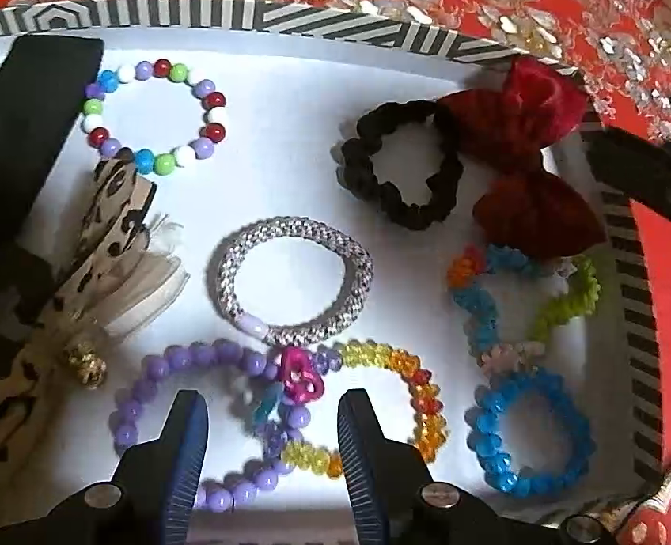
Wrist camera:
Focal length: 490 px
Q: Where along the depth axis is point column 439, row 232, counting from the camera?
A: Estimated at 22.1 cm.
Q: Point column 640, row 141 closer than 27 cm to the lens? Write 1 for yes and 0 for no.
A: 1
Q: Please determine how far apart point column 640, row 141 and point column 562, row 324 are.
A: I'd say 11.3 cm.
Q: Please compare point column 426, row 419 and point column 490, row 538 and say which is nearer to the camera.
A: Point column 490, row 538 is in front.
